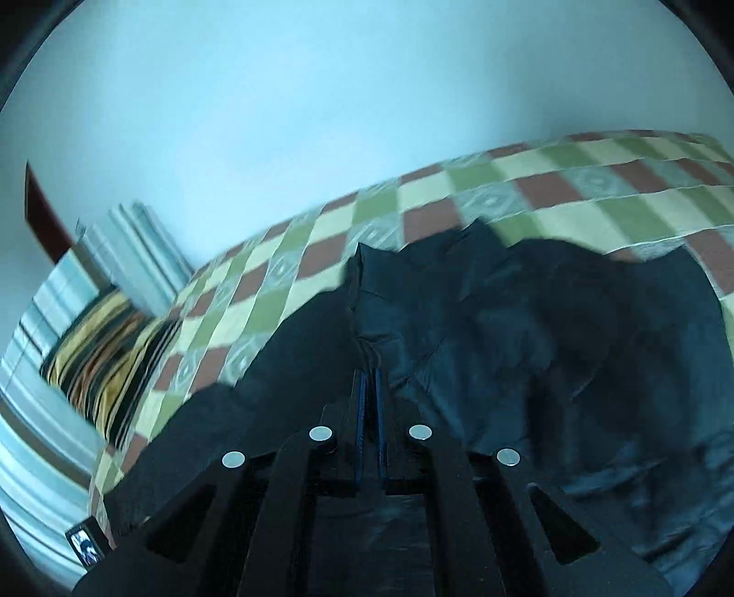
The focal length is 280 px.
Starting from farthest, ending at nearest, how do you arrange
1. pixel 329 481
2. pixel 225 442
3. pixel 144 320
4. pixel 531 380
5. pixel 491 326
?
pixel 144 320 → pixel 225 442 → pixel 491 326 → pixel 531 380 → pixel 329 481

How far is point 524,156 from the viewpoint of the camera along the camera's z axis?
42.5cm

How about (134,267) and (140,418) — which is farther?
(134,267)

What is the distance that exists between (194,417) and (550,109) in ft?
2.841

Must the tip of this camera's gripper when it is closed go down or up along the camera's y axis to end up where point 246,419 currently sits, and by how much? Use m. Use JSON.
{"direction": "down", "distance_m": 0.090}

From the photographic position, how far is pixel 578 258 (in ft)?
0.731

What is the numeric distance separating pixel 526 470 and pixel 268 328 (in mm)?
421

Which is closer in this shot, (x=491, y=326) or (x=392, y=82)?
(x=491, y=326)

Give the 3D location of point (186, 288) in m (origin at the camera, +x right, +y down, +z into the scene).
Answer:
(-0.647, -0.068, 0.836)

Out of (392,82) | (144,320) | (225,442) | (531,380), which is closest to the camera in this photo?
(531,380)

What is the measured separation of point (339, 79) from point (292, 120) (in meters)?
0.153

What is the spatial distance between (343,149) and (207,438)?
2.070 ft

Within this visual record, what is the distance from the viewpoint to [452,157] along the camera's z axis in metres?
0.549

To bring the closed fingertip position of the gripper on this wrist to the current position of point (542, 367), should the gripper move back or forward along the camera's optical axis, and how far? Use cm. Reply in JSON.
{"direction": "forward", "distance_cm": 5.3}

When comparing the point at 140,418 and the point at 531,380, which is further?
the point at 140,418

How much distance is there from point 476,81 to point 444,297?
0.512 metres

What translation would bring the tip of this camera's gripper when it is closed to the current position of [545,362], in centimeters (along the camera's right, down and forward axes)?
(13.3, 0.5, 5.4)

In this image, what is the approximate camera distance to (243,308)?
50.8cm

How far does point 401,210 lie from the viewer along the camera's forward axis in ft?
1.549

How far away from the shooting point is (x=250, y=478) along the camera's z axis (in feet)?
0.198

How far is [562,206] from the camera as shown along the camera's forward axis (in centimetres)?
30.6

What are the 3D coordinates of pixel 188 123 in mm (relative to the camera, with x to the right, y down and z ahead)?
(-519, -523, 546)

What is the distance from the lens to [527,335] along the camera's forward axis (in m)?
0.203

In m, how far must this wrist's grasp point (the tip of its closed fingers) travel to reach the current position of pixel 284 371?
0.204

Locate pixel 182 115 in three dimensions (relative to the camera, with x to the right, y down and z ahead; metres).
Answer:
(-0.540, -0.549, 0.525)

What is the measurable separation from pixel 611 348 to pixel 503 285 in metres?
0.121

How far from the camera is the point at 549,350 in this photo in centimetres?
18.9
